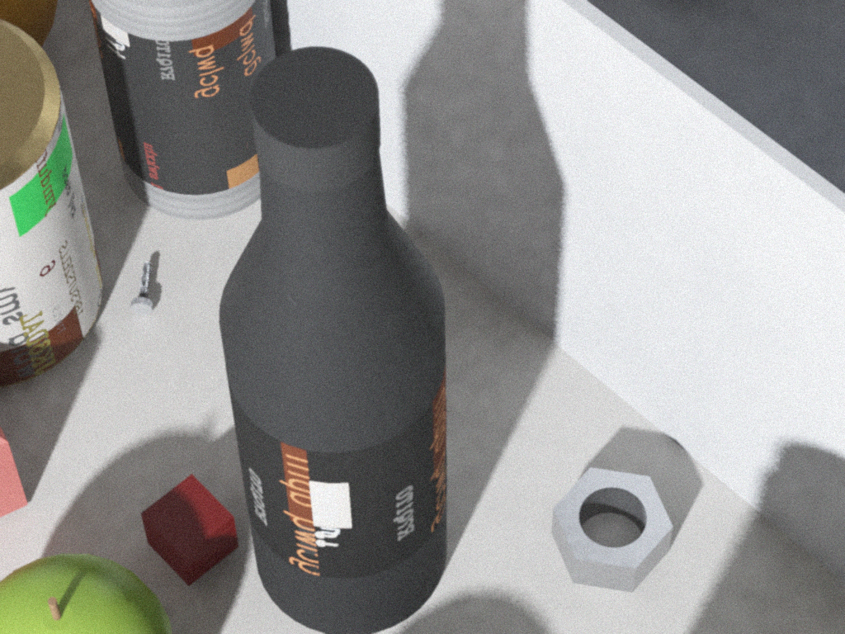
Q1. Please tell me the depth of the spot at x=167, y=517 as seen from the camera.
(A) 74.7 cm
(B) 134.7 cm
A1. A

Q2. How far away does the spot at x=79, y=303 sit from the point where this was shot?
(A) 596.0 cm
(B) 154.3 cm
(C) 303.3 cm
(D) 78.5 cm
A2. D

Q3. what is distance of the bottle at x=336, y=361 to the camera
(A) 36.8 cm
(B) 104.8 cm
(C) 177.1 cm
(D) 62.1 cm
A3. D

